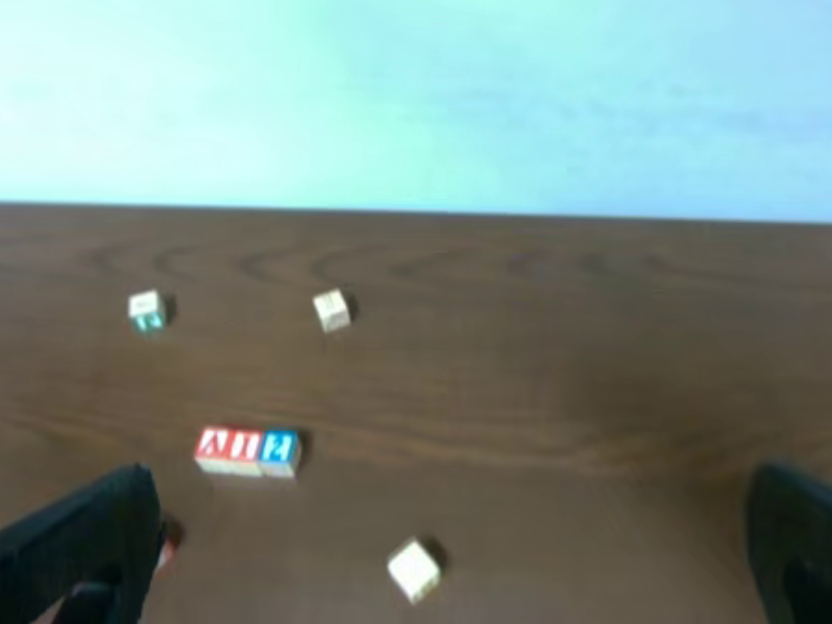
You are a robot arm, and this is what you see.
[request] Does the block at pixel column 413, row 567 appear on the right-hand side relative to the gripper?
[reply] no
[request] Distance from the jaw tips to the block at pixel column 413, row 567 along the approach axis? Answer in meters.
[reply] About 0.270 meters, forward only.
[request] Vertical misalignment, gripper frame, to the block at pixel column 413, row 567: how much and which way? Answer in meters.
[reply] A correction of 0.330 meters down.
